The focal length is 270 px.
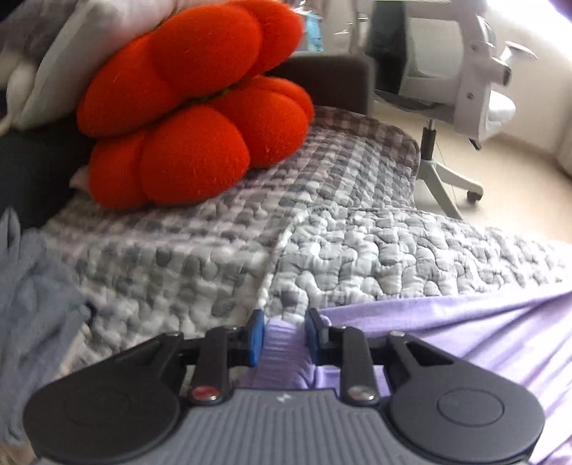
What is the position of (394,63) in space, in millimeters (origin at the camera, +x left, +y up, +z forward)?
(-267, 456, 483)

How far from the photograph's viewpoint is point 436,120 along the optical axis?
1.682 feet

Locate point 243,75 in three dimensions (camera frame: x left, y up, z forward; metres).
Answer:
(0.048, 0.215, 0.271)

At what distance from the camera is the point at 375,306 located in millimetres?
158

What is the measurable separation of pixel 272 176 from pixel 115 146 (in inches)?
8.31

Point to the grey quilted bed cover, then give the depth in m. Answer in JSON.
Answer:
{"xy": [357, 250], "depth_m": 0.197}

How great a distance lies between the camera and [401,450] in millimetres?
39

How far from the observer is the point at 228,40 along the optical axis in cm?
20.3

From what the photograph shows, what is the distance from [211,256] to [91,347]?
5.57 inches

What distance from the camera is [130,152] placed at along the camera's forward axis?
266 mm

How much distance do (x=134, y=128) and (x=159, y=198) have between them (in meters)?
0.101

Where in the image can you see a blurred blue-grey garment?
(32,293)

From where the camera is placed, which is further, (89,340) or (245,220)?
(245,220)

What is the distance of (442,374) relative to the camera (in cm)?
6.1

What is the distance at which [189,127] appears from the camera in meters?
0.264

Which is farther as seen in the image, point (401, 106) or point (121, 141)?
point (401, 106)

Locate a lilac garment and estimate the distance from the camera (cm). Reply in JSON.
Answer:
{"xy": [464, 339], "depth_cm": 13.6}

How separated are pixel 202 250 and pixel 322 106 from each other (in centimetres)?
39.3

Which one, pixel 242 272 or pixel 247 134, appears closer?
pixel 242 272

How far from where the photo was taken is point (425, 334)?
0.142m
